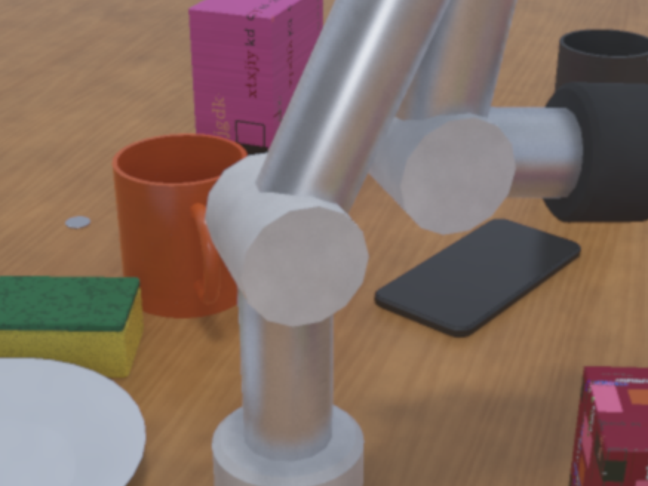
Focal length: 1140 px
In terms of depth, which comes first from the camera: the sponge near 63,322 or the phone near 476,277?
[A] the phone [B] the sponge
B

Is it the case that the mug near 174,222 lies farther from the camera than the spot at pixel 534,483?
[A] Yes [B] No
A

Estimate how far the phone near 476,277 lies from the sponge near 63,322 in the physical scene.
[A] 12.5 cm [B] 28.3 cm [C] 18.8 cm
B

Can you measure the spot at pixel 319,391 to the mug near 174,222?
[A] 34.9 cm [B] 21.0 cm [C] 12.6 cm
B

